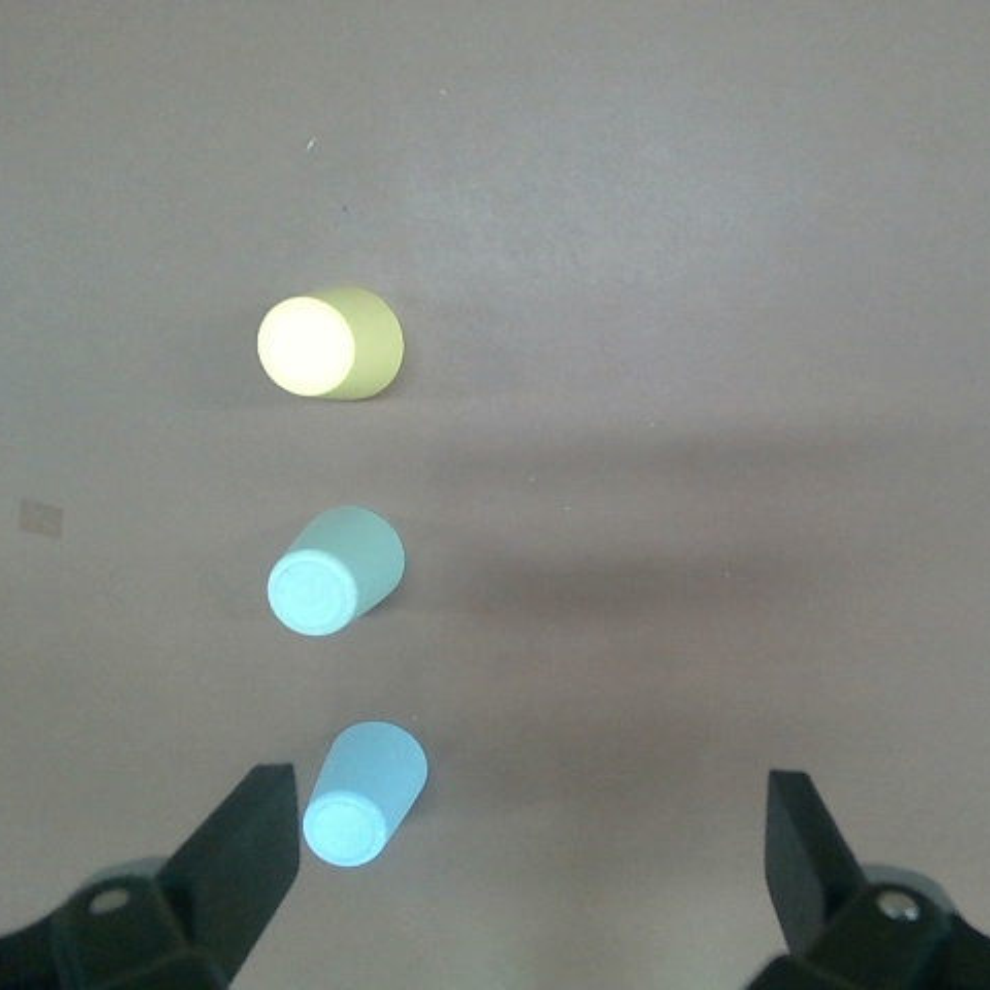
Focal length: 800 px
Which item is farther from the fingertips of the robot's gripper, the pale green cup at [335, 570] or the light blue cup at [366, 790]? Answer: The light blue cup
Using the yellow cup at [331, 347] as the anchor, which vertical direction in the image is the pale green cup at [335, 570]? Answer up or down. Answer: Down
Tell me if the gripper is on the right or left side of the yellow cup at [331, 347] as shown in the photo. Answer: Right
